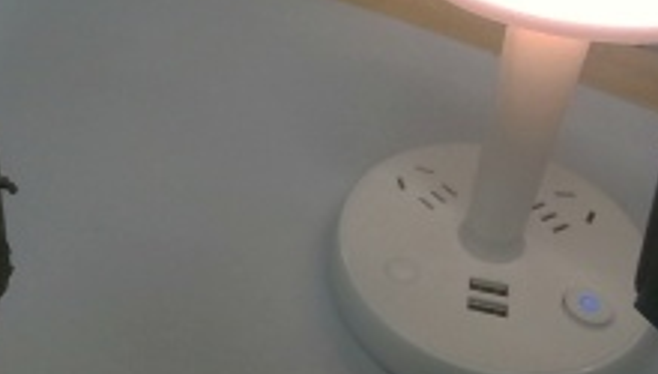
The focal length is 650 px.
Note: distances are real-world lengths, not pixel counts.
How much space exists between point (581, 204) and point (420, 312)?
8.7cm

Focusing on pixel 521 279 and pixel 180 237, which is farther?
pixel 180 237

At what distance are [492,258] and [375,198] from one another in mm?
50

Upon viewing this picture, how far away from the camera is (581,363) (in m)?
0.22

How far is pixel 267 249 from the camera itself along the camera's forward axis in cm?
28.4

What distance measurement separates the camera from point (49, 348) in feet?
0.80

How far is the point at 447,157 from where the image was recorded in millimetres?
288

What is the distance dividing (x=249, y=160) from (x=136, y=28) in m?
0.15

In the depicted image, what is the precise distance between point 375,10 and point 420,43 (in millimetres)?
69

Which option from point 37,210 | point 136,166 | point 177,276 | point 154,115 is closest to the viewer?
point 177,276

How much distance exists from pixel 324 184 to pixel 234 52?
0.416ft

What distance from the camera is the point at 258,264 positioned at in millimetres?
278

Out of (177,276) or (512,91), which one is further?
(177,276)

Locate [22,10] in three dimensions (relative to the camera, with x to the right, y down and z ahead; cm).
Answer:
(-21.3, -12.3, 42.3)

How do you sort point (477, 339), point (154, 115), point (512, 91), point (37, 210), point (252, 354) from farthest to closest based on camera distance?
point (154, 115)
point (37, 210)
point (252, 354)
point (477, 339)
point (512, 91)

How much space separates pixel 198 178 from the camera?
314mm

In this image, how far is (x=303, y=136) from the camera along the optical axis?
1.113 ft

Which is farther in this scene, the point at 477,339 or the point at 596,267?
the point at 596,267

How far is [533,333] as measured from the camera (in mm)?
228

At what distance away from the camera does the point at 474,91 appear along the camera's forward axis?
374 mm

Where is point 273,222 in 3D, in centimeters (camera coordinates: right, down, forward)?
(-2.6, 1.6, 29.5)

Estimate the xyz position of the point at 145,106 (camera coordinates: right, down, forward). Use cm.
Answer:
(-10.3, -4.5, 35.2)

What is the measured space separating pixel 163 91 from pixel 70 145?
6.4cm
